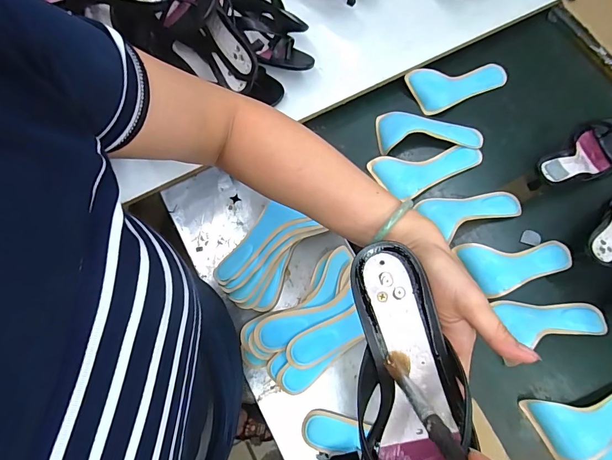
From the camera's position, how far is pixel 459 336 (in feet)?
0.956

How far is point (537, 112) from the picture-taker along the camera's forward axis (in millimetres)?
695

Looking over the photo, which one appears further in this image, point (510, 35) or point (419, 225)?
point (510, 35)

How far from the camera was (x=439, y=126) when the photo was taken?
662mm

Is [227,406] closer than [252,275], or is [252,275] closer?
[227,406]

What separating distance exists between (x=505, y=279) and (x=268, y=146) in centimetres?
43.3

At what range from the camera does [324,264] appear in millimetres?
563

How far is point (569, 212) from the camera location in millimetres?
643

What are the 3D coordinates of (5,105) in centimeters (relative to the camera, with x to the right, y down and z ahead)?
(-12.8, -5.3, 15.7)

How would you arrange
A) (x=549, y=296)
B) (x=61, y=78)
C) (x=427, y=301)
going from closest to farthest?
(x=61, y=78), (x=427, y=301), (x=549, y=296)

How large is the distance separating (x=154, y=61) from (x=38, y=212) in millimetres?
155

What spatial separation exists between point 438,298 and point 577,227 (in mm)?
503

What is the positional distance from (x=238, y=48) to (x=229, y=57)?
27 mm

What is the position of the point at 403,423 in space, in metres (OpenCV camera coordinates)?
(0.080, 0.159, 0.306)

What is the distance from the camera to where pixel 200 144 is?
0.323 m

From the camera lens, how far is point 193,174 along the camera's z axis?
0.601 meters

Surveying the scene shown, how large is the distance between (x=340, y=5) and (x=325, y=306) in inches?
22.84

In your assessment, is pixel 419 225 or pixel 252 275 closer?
pixel 419 225

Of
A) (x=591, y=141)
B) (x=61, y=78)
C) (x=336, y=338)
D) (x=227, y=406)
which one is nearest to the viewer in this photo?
(x=61, y=78)

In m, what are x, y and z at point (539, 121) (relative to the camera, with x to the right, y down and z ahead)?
(0.433, -0.201, 0.688)

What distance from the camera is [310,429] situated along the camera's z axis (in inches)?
19.69

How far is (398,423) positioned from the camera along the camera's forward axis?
0.305 m

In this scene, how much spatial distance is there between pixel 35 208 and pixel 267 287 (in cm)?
39.9
